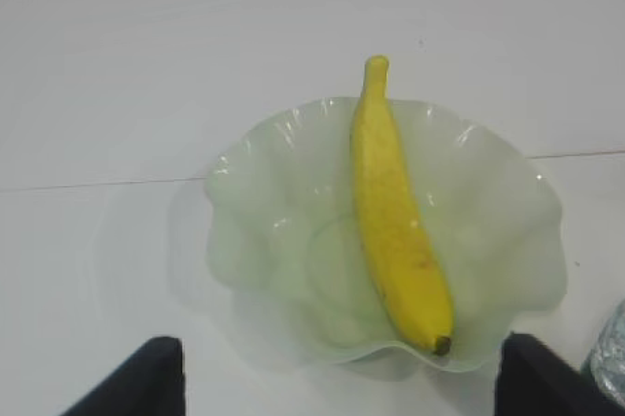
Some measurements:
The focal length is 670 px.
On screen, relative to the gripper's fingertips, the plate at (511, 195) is higher.
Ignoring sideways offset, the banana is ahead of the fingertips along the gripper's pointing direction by 29.0 centimeters.
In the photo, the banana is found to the right of the gripper.
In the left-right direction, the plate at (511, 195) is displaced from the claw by 11.4 centimeters right.
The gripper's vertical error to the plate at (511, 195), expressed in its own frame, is 7.7 centimeters down.
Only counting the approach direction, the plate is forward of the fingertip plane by 30.8 centimeters.
